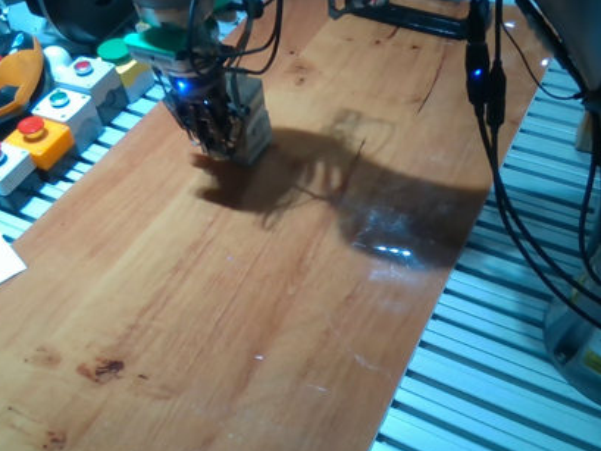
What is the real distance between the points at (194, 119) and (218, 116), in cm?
4.3
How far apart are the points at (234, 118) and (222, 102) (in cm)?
2.8
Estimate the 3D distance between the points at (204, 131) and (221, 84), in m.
0.117
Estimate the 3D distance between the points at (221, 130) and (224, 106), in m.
0.046
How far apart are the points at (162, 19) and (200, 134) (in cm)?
23.4
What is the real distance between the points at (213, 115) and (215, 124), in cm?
1.3
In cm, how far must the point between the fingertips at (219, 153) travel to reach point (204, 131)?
4.3
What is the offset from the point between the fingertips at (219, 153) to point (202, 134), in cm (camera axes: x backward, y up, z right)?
2.7, 2.6, -2.2
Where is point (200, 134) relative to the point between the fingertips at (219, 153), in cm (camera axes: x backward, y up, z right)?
2.8, 2.6, -2.4
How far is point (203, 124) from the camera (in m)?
1.039
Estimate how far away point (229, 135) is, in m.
1.008
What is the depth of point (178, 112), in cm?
101.5
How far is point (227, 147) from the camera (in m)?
1.032
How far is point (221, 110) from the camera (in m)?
0.968
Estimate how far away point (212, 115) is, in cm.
97.7
